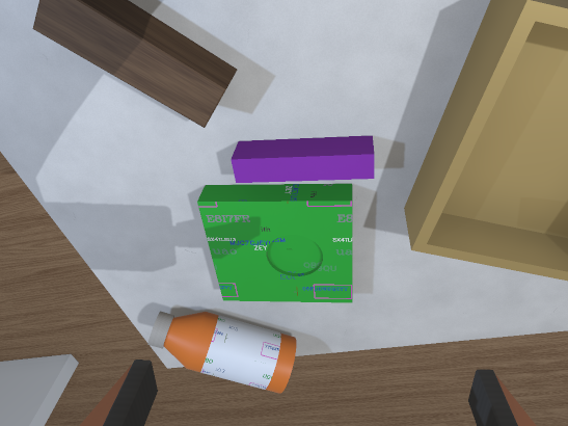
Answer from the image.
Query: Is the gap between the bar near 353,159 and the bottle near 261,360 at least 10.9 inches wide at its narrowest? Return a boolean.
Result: false
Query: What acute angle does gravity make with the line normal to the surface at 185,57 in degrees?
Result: 89 degrees
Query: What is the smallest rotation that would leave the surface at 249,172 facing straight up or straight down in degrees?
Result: 0 degrees
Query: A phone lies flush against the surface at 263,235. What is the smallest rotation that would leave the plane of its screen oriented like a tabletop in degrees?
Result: 0 degrees
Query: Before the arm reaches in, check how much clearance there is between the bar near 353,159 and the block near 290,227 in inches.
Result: 0.7 inches
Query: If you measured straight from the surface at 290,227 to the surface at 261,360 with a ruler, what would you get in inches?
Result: 5.5 inches
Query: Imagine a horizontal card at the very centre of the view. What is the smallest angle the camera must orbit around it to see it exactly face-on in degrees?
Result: 39 degrees
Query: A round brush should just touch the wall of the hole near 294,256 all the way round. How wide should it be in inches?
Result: 1.7 inches
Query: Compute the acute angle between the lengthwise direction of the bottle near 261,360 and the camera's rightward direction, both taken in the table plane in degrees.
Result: 18 degrees
